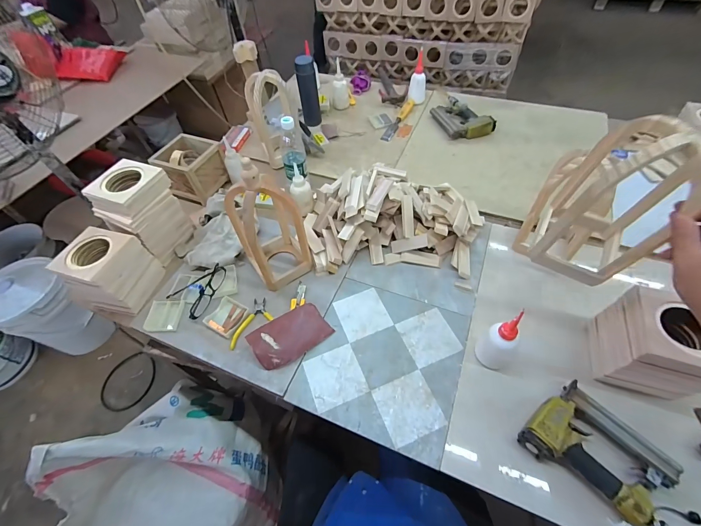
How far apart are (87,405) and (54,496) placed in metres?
0.727

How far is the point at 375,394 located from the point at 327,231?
1.282 feet

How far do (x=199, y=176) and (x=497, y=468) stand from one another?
3.097 ft

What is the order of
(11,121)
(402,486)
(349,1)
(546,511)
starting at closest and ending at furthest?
(546,511) < (402,486) < (11,121) < (349,1)

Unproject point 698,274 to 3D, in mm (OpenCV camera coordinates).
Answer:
(388, 13, 352)

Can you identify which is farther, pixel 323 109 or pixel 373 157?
pixel 323 109

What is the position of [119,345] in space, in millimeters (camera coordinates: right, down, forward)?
(-1030, 369, 1405)

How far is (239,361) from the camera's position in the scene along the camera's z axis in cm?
65.1

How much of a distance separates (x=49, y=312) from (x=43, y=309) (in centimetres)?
2.6

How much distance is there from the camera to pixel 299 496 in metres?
0.636

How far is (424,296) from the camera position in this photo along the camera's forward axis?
732 mm

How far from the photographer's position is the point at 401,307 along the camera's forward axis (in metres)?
0.708

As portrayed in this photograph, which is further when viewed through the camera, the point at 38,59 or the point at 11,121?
the point at 38,59

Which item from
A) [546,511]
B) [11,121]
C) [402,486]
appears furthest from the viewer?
[11,121]

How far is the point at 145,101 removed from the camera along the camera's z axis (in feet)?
4.850

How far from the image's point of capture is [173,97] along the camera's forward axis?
211.8 centimetres

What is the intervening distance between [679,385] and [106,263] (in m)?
1.043

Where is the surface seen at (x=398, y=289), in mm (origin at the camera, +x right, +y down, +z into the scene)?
(113, 62, 741)

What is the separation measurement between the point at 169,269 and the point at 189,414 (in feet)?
1.393

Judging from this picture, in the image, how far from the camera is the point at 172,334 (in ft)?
2.218

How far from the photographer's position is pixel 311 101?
3.555ft

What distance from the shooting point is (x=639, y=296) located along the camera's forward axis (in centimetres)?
53.1

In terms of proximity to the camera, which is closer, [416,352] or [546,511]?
[546,511]
